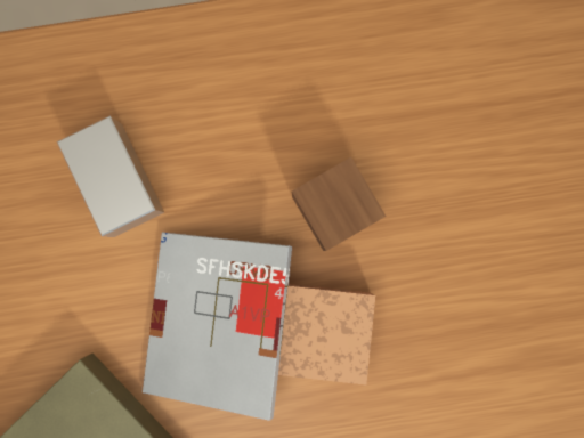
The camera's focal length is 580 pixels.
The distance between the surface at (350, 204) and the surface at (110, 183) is 5.1 in.
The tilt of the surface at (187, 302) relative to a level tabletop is 19 degrees.
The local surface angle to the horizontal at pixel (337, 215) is 0 degrees.
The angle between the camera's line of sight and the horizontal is 87 degrees.
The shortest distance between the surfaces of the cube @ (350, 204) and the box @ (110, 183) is 2.9 in.
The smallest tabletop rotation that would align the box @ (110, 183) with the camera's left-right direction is 64 degrees.
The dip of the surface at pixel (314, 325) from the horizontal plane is 0 degrees.
